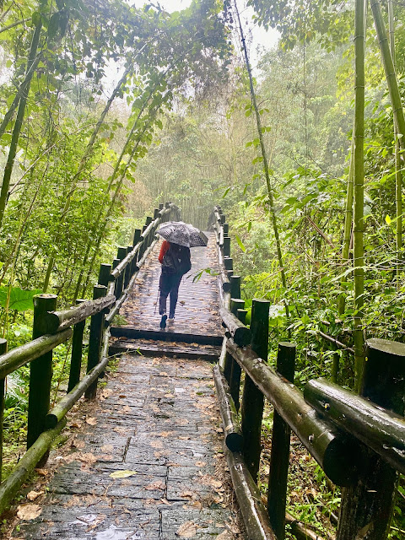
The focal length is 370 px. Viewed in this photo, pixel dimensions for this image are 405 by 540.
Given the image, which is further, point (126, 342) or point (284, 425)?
point (126, 342)

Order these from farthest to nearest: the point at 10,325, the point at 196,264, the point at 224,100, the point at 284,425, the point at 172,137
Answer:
the point at 172,137 → the point at 196,264 → the point at 224,100 → the point at 10,325 → the point at 284,425

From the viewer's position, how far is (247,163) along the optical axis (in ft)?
64.4

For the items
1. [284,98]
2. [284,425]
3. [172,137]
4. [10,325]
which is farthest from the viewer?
[172,137]

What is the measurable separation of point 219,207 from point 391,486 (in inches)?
667

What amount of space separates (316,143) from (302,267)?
16.4 meters

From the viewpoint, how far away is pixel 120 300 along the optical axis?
6.02m

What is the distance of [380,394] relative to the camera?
1.11 m

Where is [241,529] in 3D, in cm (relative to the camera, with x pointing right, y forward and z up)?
(21, 201, -142)

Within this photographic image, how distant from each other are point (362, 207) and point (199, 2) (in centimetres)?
457

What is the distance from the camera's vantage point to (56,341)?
7.85ft

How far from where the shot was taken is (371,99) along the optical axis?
346 cm

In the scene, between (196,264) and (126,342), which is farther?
(196,264)

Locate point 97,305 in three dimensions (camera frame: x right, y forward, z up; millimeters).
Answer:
(-998, 3494, -333)

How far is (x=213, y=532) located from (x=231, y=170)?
19.4 meters

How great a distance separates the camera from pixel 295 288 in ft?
13.3

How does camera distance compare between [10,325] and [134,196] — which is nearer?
[10,325]

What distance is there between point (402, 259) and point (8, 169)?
300cm

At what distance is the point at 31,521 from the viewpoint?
1911 millimetres

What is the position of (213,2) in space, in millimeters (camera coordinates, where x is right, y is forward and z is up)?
(143, 4977, 3615)

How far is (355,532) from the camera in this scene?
1.10m

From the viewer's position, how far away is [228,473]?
259 centimetres

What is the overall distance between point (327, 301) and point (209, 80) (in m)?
4.52
